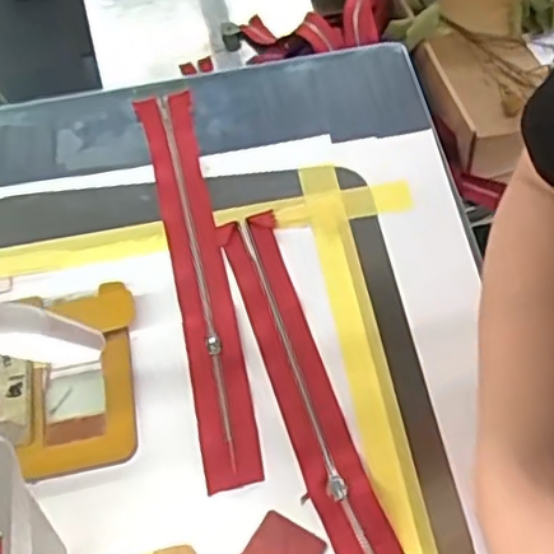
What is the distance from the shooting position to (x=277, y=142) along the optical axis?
0.53 meters

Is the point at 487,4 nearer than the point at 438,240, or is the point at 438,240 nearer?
the point at 438,240

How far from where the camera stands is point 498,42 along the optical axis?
915 millimetres

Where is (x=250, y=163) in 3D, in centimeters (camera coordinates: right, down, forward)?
(-1.7, -7.6, 52.4)

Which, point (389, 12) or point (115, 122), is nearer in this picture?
point (115, 122)

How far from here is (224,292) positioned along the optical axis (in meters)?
0.47

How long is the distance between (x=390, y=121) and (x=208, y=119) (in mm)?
128

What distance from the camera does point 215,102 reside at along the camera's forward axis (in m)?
0.56

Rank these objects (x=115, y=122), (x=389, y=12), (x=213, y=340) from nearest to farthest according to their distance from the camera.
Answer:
(x=213, y=340) → (x=115, y=122) → (x=389, y=12)

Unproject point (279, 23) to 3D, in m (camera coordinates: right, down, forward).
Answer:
(0.006, -0.364, 1.116)

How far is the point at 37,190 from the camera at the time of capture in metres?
0.53

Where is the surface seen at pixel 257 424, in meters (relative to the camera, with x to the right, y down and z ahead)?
(-0.010, 0.081, 0.416)

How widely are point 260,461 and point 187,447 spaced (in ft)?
0.13

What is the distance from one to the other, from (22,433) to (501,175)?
1.928 ft

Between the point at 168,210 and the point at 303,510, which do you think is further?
the point at 168,210

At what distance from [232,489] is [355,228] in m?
0.18

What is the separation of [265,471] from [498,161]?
1.752 feet

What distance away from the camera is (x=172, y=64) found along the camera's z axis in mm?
1181

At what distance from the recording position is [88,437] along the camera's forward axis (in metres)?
0.42

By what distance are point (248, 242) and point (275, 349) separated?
83 mm

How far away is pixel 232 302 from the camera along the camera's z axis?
46.2cm

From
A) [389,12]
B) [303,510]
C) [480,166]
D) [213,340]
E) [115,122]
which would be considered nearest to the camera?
[303,510]

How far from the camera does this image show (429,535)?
37.8 centimetres
